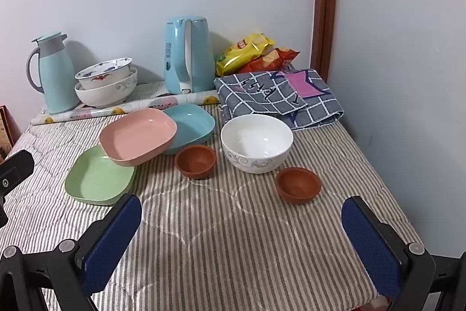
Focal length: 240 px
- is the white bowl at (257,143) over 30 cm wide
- no
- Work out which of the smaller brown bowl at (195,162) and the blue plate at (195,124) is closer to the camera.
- It's the smaller brown bowl.
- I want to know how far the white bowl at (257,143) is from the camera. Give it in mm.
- 438 mm or so.
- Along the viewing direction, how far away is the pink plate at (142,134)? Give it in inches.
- Its depth is about 17.2 in.
